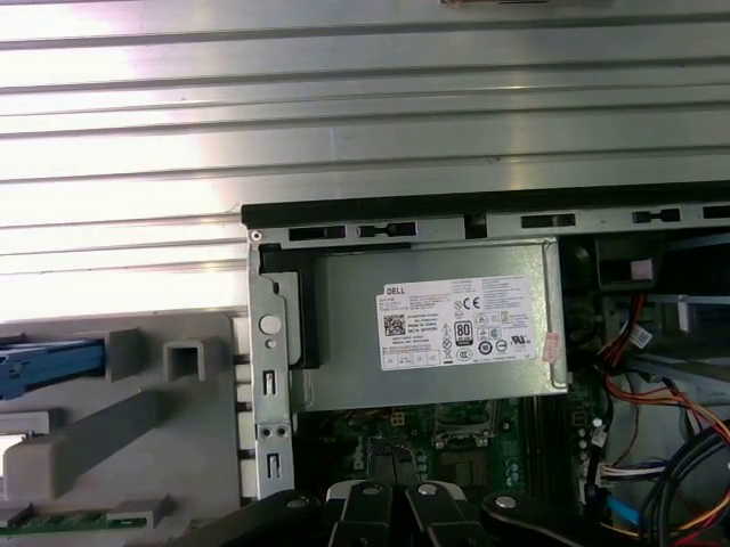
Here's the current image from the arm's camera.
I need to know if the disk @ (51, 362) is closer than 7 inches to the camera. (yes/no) no
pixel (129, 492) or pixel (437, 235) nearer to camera pixel (437, 235)
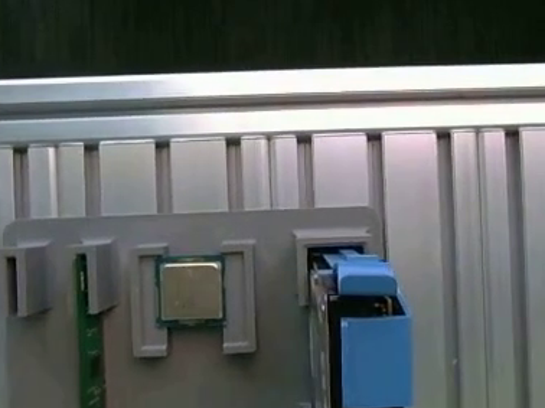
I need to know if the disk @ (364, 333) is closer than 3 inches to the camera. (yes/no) no
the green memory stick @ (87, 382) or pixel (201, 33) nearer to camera the green memory stick @ (87, 382)
